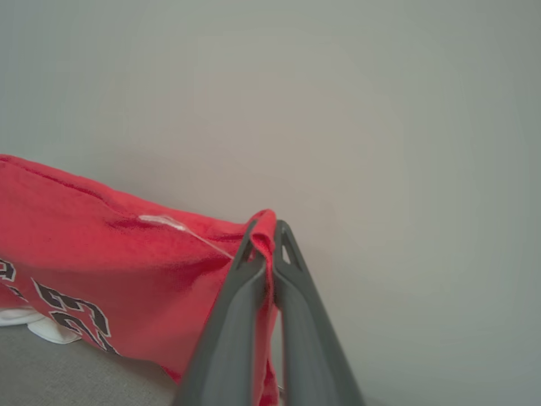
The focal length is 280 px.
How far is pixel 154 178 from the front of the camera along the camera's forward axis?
0.389m

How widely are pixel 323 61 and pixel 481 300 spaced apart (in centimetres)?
29.8

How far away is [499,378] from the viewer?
0.345 meters

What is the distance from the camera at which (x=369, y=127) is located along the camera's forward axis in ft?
0.847

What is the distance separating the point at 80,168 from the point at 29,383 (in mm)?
307

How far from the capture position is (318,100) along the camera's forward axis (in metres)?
0.262

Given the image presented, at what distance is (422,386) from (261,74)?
467mm

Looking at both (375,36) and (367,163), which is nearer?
(375,36)

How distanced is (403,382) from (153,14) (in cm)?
57.2

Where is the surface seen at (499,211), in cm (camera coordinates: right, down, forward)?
(20.6, 0.7, 25.4)

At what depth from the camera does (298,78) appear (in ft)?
0.851

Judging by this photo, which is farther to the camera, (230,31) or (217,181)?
(217,181)

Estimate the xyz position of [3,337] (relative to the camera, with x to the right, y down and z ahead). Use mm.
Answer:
(-320, 162, 306)

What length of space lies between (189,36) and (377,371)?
50.4 centimetres

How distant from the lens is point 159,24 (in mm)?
281

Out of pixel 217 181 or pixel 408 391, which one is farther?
pixel 408 391

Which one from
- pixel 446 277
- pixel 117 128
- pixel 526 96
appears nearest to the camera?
pixel 526 96

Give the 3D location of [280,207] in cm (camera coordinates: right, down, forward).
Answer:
(1.1, 0.5, 33.4)

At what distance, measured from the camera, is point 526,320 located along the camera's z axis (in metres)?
0.296

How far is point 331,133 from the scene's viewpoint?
27.3 cm

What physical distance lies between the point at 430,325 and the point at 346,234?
158 millimetres

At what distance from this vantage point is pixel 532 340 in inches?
11.96

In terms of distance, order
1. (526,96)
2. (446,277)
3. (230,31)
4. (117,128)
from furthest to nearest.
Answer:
(117,128), (446,277), (230,31), (526,96)
